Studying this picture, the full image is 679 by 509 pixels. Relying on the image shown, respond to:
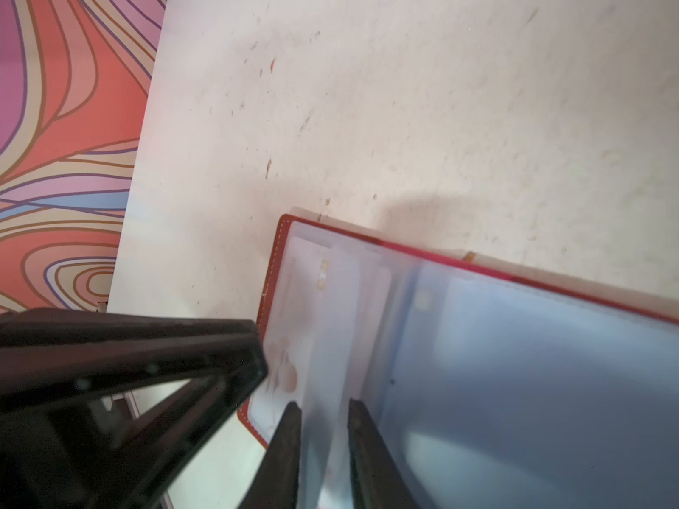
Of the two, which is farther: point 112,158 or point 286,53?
point 112,158

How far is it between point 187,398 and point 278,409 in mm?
46

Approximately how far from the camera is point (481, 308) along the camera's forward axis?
84 mm

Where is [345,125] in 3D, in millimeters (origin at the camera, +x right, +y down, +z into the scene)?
(2, -56, 132)

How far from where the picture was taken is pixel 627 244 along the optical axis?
0.231 feet

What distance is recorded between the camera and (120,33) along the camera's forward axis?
373 mm

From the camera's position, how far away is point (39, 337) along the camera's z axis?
8.0cm

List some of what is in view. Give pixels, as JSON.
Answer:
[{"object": "raised clear sleeve", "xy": [323, 352]}]

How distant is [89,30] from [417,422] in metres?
0.545

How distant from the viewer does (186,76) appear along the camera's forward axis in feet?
0.918

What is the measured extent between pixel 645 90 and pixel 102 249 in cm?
55.7

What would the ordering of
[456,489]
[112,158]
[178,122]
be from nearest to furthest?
[456,489] < [178,122] < [112,158]

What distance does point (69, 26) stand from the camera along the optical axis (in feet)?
1.104

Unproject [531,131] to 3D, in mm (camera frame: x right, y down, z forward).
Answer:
(54, -33, 85)

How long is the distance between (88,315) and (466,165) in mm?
136

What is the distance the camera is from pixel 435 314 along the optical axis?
0.092m

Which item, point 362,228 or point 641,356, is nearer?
point 641,356

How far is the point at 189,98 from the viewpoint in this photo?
266mm
